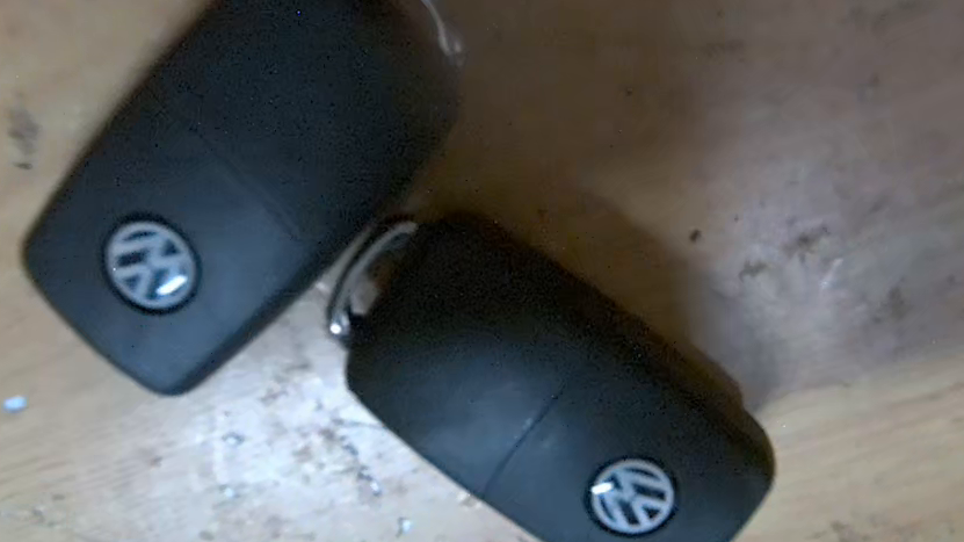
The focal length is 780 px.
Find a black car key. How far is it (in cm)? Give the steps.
Location: (287, 118)
Endpoints: (159, 62), (340, 249)
Apparent span = sqrt((340 - 159)**2 + (249 - 62)**2) = 260 px
Physical span ~ 3.2 cm
Distance from the camera = focal length * physical span / apparent span = 780 * 3.2 / 260 = 9.6 cm
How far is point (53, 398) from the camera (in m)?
0.131
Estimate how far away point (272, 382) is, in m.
0.129
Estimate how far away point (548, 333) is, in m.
0.105
